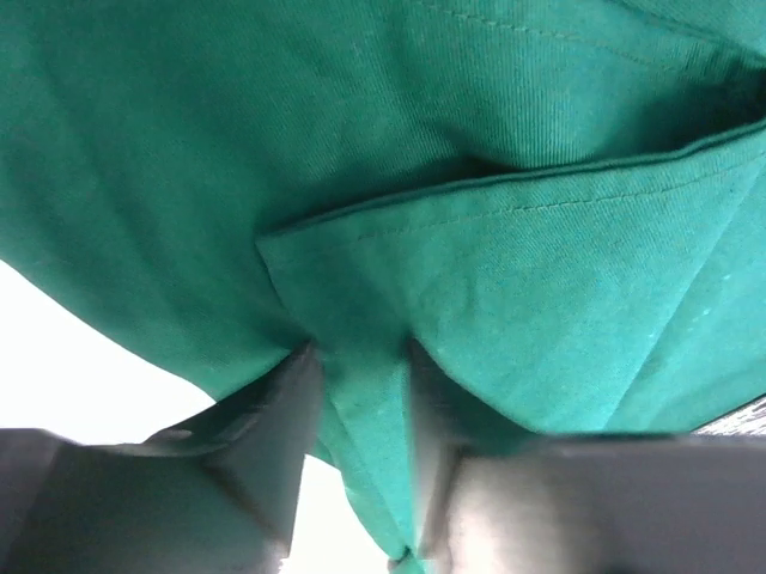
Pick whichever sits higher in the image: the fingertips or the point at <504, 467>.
the fingertips
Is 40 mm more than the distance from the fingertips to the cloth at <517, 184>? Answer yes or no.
no
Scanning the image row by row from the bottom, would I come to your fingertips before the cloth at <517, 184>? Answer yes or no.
yes
